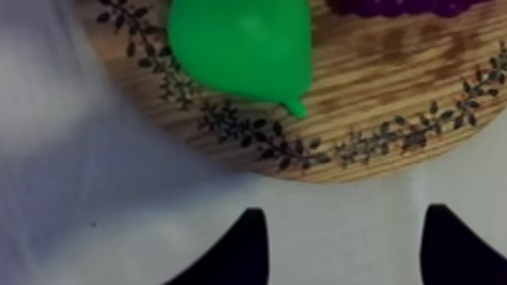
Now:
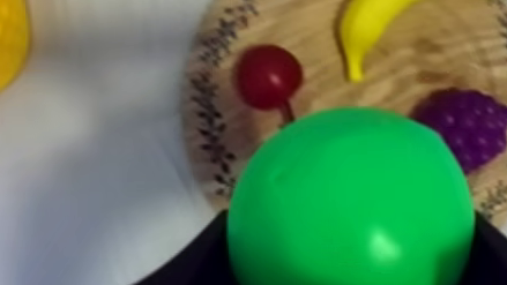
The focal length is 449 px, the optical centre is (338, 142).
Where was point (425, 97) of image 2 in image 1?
out of view
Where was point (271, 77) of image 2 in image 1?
out of view
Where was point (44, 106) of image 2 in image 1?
out of view
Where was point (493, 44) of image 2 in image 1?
out of view
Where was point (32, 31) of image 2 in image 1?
out of view
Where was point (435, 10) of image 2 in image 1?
out of view
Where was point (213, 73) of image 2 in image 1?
out of view
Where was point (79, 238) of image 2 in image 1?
out of view
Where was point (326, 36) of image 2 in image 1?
out of view
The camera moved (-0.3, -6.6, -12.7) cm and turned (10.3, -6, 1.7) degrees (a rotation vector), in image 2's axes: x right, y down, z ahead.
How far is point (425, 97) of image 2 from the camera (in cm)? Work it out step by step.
In image 1: out of view, so can't triangulate
Depth ≈ 39.4 cm
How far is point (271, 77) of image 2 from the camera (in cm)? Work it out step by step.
In image 1: out of view, so can't triangulate
Depth ≈ 33.5 cm
